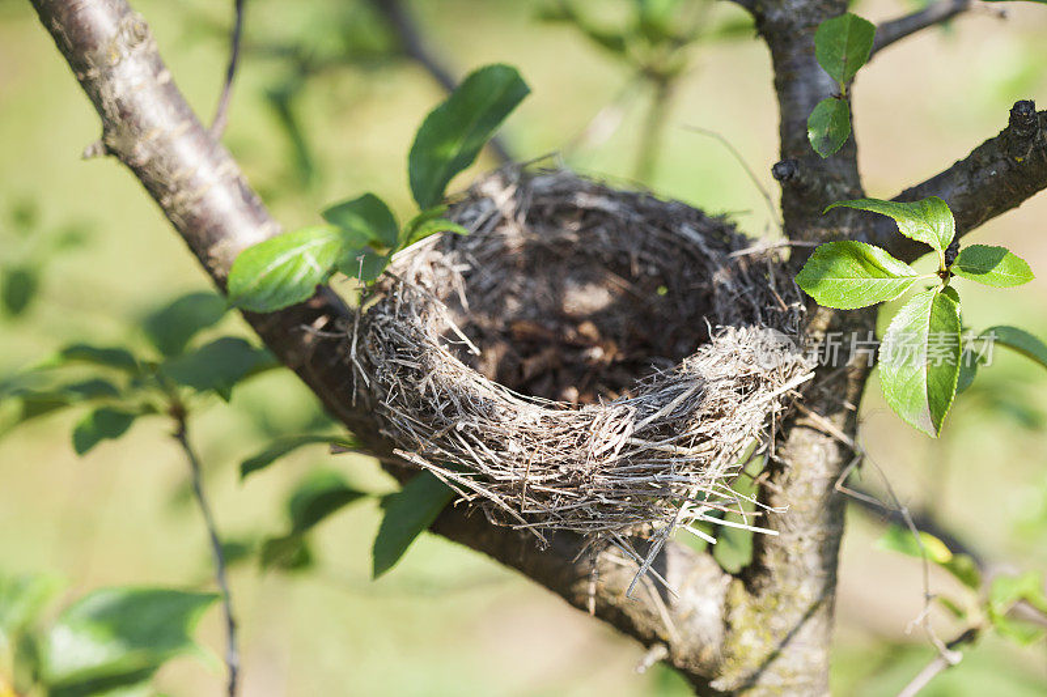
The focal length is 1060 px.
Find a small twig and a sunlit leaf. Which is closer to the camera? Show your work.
Small twig: at (213, 548), depth ≈ 35.2 cm
Sunlit leaf: at (923, 360), depth ≈ 23.0 cm
Comparison: 23.0 < 35.2
Answer: sunlit leaf
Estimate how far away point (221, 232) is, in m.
0.297
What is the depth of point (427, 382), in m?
0.281
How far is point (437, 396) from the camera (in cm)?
27.9
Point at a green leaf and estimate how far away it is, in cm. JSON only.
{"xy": [119, 637], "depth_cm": 30.9}
